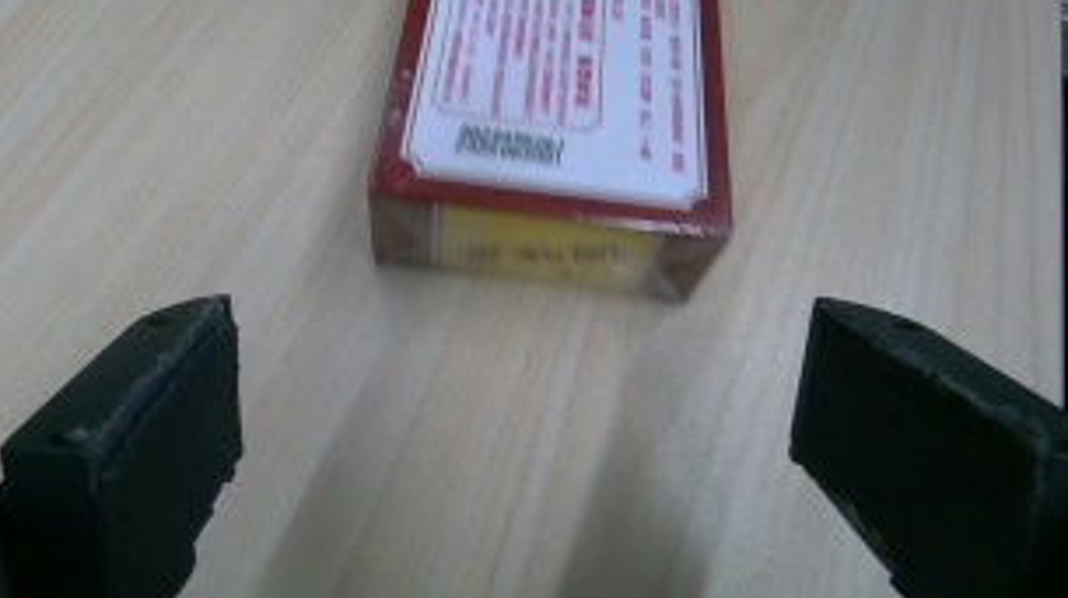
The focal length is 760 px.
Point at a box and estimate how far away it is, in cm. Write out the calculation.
Location: (551, 166)
Edge pixels: (390, 87), (719, 87)
Span in the image = 719 - 390 = 329 px
Physical span ≈ 5.8 cm
Depth = focal length · physical span / span in the image = 760 · 5.8 / 329 = 13.4 cm
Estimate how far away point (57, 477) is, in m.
0.063
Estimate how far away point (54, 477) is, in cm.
6.3
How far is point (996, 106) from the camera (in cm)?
16.9
